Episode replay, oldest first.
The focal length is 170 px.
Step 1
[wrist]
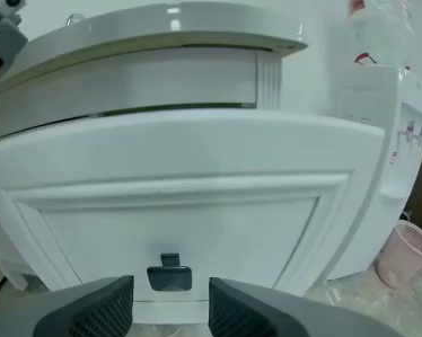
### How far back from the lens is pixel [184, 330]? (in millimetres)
422 millimeters

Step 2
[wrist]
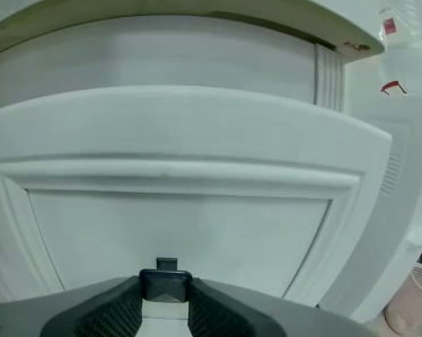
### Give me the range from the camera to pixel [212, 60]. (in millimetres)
161 millimeters

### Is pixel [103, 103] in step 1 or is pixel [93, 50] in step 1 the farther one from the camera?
pixel [103, 103] in step 1

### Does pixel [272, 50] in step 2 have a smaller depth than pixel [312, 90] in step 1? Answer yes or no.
yes

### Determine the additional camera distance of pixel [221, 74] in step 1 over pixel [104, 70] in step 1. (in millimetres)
60 millimeters

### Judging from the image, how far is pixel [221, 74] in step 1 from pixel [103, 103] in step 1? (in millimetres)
204 millimeters

